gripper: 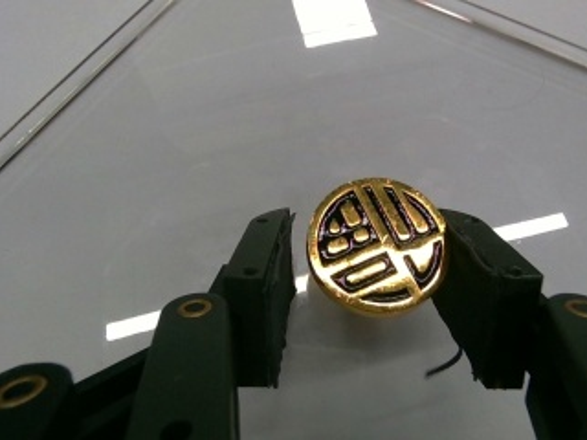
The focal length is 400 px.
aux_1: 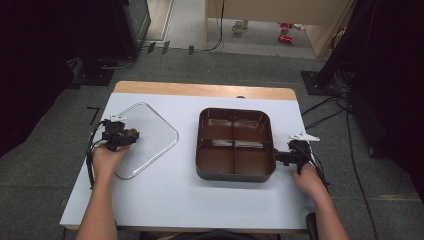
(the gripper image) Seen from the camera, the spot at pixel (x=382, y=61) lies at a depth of 16.0 centimeters.
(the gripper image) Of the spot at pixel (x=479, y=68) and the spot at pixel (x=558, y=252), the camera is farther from the spot at pixel (x=479, y=68).
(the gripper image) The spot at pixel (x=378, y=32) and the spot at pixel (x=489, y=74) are 4.9 centimeters apart.
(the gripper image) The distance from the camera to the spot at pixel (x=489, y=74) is 15.5 centimeters.
